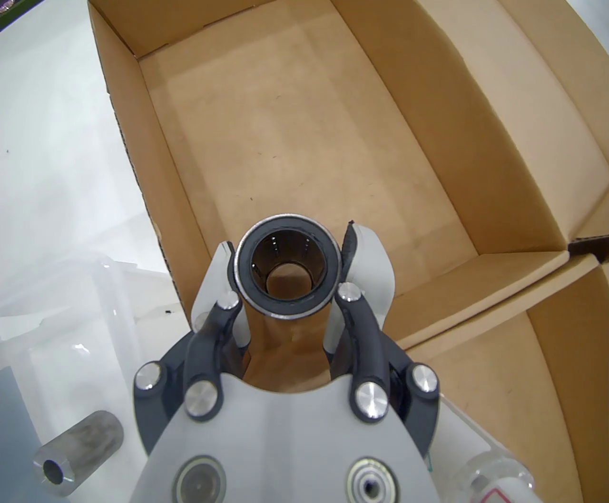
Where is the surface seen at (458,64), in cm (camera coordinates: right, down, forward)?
(10.0, -11.2, 13.0)

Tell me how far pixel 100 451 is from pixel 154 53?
344 millimetres

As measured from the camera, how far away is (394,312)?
14.9 centimetres

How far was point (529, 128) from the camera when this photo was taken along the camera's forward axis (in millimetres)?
129

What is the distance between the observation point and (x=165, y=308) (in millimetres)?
188

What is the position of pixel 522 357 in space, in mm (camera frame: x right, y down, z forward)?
(181, 90, 168)

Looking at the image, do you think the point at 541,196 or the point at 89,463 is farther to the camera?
the point at 89,463

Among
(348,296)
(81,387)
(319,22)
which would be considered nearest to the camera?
(348,296)

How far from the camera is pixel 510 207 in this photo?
139 mm

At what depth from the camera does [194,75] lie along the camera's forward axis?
0.670 ft

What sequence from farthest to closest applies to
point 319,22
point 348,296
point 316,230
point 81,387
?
point 319,22, point 81,387, point 316,230, point 348,296

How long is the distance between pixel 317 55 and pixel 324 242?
19.5cm

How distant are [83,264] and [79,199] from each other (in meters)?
0.06

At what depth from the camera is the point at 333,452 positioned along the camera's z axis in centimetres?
4.9

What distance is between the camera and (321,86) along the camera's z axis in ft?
0.65

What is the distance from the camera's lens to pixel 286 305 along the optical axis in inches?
4.10

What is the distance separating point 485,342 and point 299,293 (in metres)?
0.15

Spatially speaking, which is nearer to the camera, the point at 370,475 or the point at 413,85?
the point at 370,475

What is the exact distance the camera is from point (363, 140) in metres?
0.19

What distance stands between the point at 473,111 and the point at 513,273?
10.2 centimetres

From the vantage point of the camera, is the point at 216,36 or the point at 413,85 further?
the point at 216,36

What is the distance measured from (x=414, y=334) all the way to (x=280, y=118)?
0.19m

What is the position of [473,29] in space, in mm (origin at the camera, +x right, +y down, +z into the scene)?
(129, -157, 147)
